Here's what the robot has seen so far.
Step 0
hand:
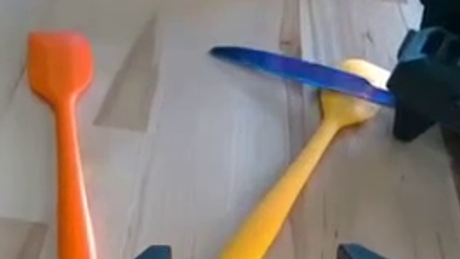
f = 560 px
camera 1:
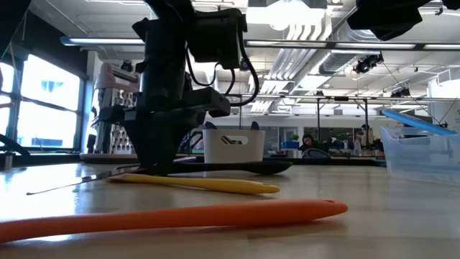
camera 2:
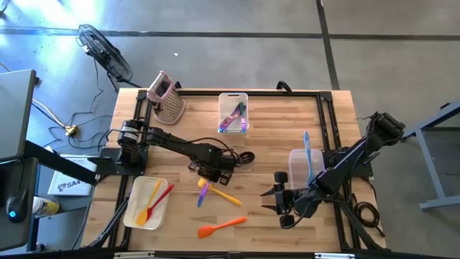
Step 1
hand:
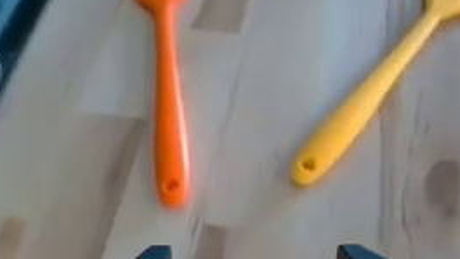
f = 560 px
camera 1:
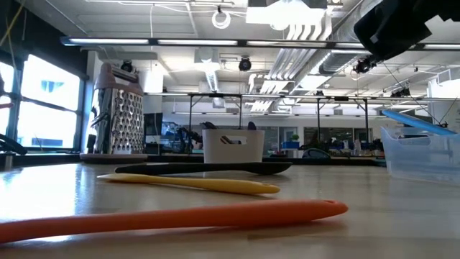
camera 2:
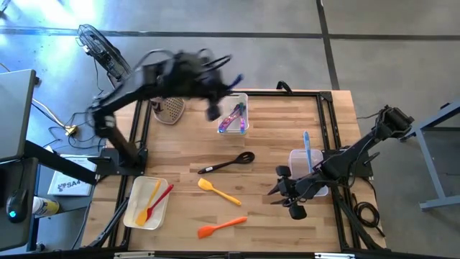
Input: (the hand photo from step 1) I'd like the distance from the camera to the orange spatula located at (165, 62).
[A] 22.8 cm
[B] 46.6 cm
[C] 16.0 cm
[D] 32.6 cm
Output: D
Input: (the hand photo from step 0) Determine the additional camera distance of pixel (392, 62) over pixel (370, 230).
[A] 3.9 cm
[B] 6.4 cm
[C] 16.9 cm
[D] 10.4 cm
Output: D
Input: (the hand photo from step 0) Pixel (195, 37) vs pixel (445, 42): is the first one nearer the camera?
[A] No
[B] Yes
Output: A
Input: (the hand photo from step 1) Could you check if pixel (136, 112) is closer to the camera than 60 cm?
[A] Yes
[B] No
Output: A
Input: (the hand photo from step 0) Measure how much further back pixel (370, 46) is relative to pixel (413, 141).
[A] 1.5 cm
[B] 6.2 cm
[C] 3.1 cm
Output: B
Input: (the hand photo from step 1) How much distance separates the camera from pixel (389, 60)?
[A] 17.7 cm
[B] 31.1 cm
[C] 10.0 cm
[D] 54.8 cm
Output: B
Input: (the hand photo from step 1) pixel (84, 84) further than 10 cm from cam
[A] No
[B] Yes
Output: B
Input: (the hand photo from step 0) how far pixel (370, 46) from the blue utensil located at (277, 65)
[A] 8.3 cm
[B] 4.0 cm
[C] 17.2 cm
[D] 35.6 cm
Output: A
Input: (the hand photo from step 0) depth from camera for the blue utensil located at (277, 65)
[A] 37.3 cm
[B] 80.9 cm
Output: A
